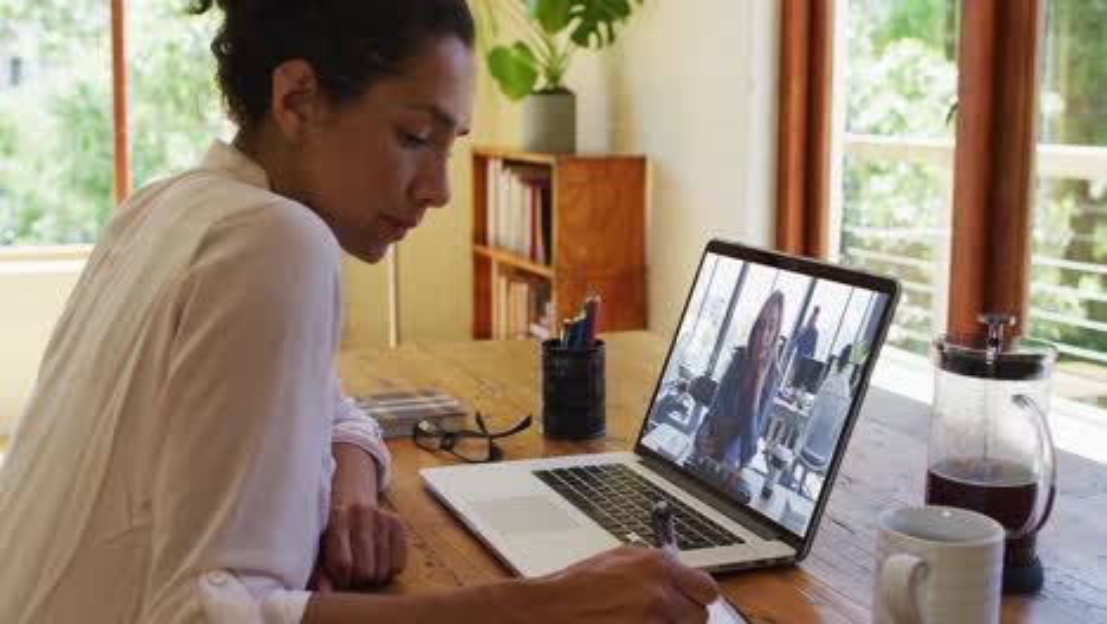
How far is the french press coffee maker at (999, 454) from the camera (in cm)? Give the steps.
Endpoints: (1022, 338), (1004, 593)
Physical size ≈ 23.2 cm
Size in the image = √((1022 − 1004)² + (593 − 338)²) = 256 px
Focal length ≈ 1250 px
Distance from the camera = focal length × physical size ÷ size in the image = 1250 × 23.2 ÷ 256 = 113.3 cm
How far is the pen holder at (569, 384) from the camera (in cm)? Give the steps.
Endpoints: (558, 339), (558, 440)
Physical size ≈ 12.7 cm
Size in the image = 440 − 339 = 101 px
Distance from the camera = focal length × physical size ÷ size in the image = 1250 × 12.7 ÷ 101 = 157.2 cm
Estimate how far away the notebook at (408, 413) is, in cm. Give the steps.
Endpoints: (369, 416), (465, 408)
Physical size ≈ 12.5 cm
Size in the image = √((465 − 369)² + (416 − 408)²) = 96 px
Distance from the camera = focal length × physical size ÷ size in the image = 1250 × 12.5 ÷ 96 = 162.8 cm
